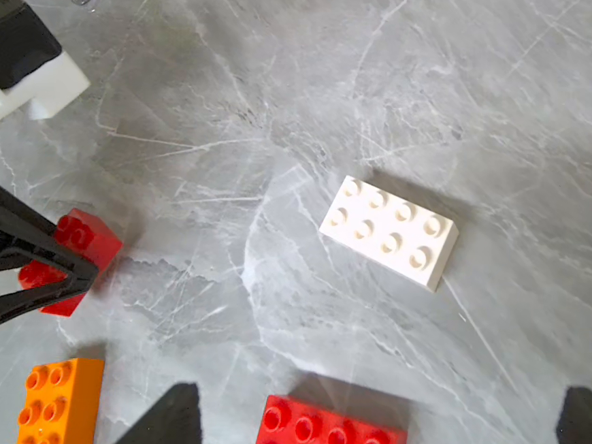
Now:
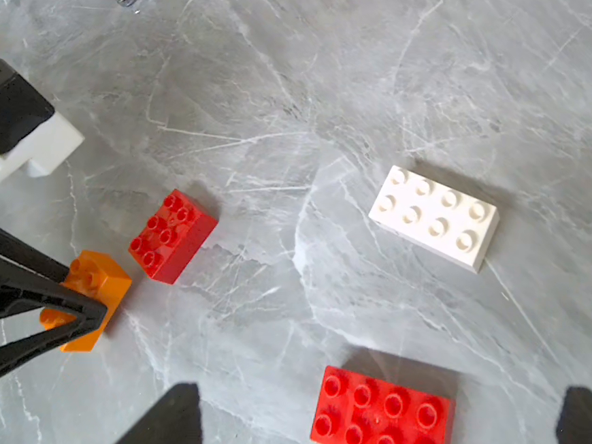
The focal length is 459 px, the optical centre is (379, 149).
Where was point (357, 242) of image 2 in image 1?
[309, 257]
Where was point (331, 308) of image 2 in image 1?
[280, 329]
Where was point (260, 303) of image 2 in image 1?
[205, 323]
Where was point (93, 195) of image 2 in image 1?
[36, 206]
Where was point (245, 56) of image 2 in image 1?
[201, 57]
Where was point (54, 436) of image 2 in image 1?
out of view
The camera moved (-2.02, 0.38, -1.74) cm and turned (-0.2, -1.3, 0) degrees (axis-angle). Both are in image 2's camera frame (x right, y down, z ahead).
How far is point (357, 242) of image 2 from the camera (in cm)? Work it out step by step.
Same point in image 1: (309, 257)
Lens distortion: small, but non-square pixels can throw off triangulation
Estimated depth ≈ 27.6 cm
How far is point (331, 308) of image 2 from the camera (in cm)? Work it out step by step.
Same point in image 1: (280, 329)
Lens distortion: small, but non-square pixels can throw off triangulation
Estimated depth ≈ 26.5 cm
